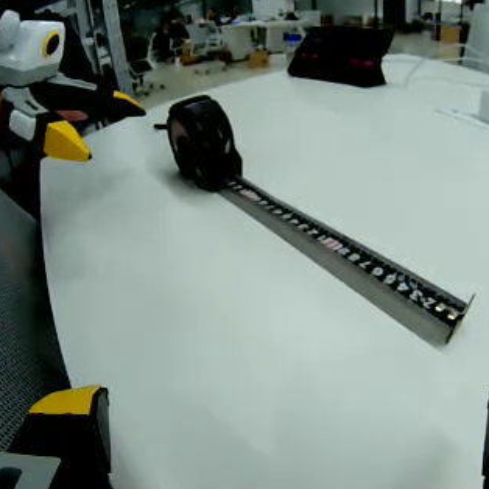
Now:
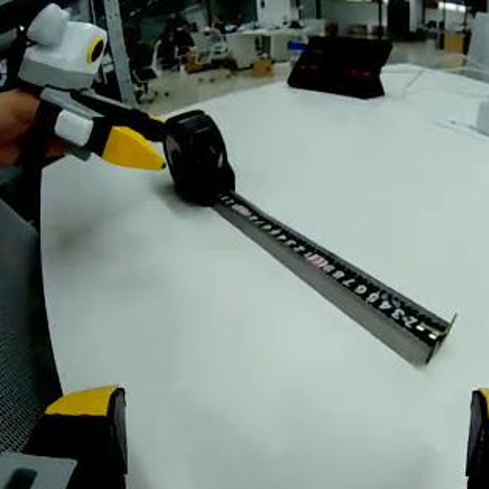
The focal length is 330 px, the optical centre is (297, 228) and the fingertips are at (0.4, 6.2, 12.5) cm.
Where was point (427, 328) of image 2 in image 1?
[446, 308]
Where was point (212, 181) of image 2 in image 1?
[219, 167]
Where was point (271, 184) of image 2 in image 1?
[276, 168]
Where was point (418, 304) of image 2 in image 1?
[435, 285]
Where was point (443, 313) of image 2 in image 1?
[460, 294]
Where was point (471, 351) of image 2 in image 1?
[487, 332]
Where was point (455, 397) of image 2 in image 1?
[472, 381]
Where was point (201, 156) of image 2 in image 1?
[210, 141]
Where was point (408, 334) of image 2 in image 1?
[428, 314]
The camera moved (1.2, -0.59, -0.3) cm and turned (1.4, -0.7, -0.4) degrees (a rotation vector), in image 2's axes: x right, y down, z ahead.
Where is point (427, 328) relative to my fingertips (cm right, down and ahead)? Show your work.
Match in image 1: (446, 308)
Lens distortion: too large to triangulate
Depth by eye: about 17.1 cm
Right of the camera: about 7.4 cm
Down from the camera: about 5.7 cm
From the fingertips = (right, down, depth) - fingertips = (7.4, 5.7, 17.1) - (0.4, 6.2, 12.5) = (7.0, -0.5, 4.6) cm
Would closing now pinch that exact spot? no
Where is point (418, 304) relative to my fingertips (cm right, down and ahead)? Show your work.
Match in image 1: (435, 285)
Lens distortion: too large to triangulate
Depth by eye: about 18.5 cm
Right of the camera: about 7.2 cm
Down from the camera: about 4.5 cm
From the fingertips = (right, down, depth) - fingertips = (7.2, 4.5, 18.5) - (0.4, 6.2, 12.5) = (6.8, -1.7, 6.0) cm
Would closing now pinch that exact spot? no
